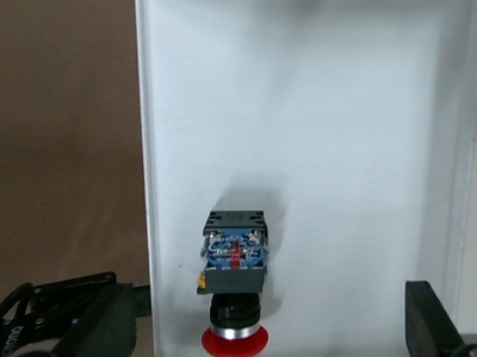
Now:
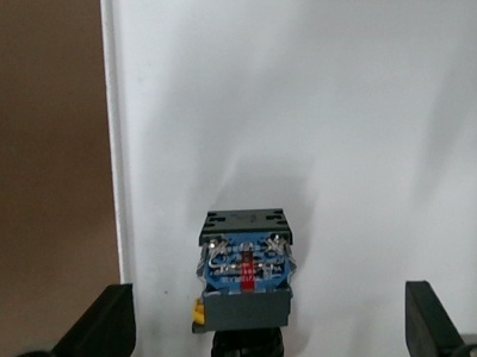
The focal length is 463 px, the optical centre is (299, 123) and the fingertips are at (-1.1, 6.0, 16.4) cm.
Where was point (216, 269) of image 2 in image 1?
[214, 252]
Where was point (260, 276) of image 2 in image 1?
[243, 258]
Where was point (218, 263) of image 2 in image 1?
[215, 248]
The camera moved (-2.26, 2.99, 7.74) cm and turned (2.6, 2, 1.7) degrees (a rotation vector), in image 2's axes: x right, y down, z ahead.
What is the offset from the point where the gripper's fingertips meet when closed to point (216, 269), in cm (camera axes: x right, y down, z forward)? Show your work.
Match in image 1: (214, 252)
Lens distortion: small
With the camera's turn undone = (214, 252) rotated by (-2.6, -2, -1.7) degrees = (200, 279)
Disparity in x = 200 - 216 = -16 px
Pixels from centre = 200 - 299 = -99 px
Depth = (focal length × move right - pixels from centre × move ahead) / disparity = (463 × (-2.26) - (-99) × 7.74) / (-16) = (-1046.38 - (-766.26)) / (-16) = -280.12 / (-16) = 17.5 cm
Right of the camera = (x - centre x) × depth / focal length = (216 - 299) × 17.5 / 463 = -3.1 cm
Down from the camera = (y - centre y) × depth / focal length = (269 - 123) × 17.5 / 463 = 5.5 cm
From the fingertips = (right, down, depth) - fingertips = (-3.1, 5.5, 17.5) - (-1.1, 6.0, 16.4) = (-2.0, -0.5, 1.1) cm
Between the fingers? maybe
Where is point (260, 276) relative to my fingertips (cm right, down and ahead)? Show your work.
Match in image 1: (243, 258)
Lens distortion: small
With the camera's turn undone = (243, 258) rotated by (-2.6, -2, -1.7) degrees = (230, 284)
Disparity in x = 230 - 260 = -30 px
Pixels from centre = 230 - 299 = -69 px
Depth = (focal length × move right - pixels from centre × move ahead) / disparity = (463 × (-2.26) - (-69) × 7.74) / (-30) = (-1046.38 - (-534.06)) / (-30) = -512.32 / (-30) = 17.1 cm
Right of the camera = (x - centre x) × depth / focal length = (260 - 299) × 17.1 / 463 = -1.4 cm
Down from the camera = (y - centre y) × depth / focal length = (276 - 123) × 17.1 / 463 = 5.7 cm
From the fingertips = (right, down, depth) - fingertips = (-1.4, 5.7, 17.1) - (-1.1, 6.0, 16.4) = (-0.3, -0.3, 0.7) cm
Between the fingers? maybe
